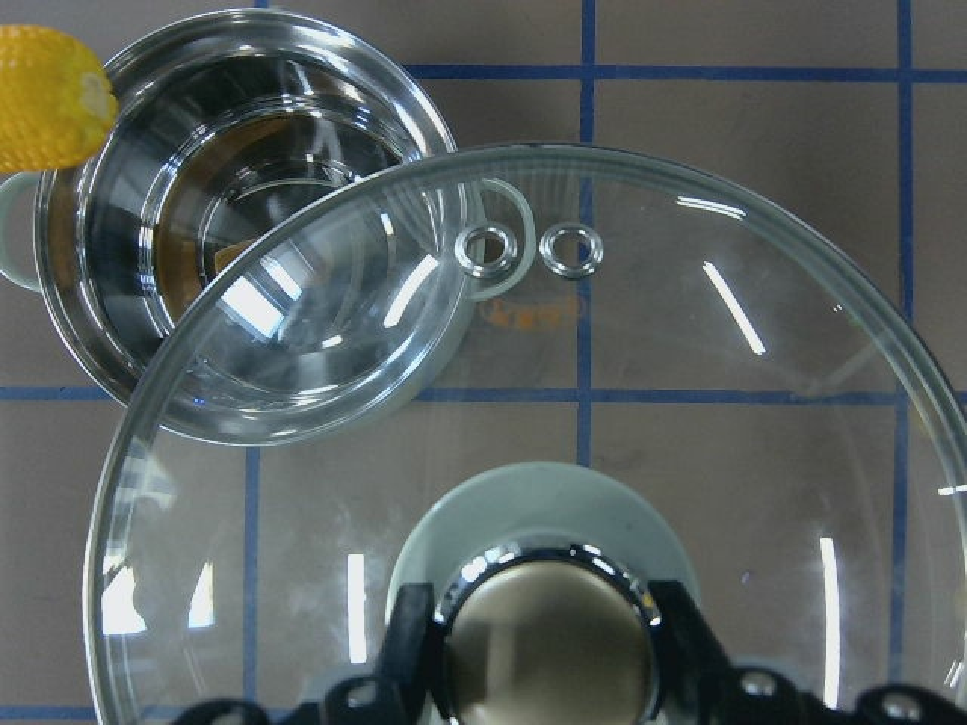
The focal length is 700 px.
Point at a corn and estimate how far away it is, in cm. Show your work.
Position in the image: (58, 106)
Edges: (58, 30), (58, 166)
Apparent span = 166 - 30 = 136 px
Real span ≈ 5.0 cm
Depth = focal length * real span / apparent span = 700 * 5.0 / 136 = 25.7 cm
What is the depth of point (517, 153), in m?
0.21
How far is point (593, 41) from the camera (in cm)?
51.3
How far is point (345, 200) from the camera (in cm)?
20.7
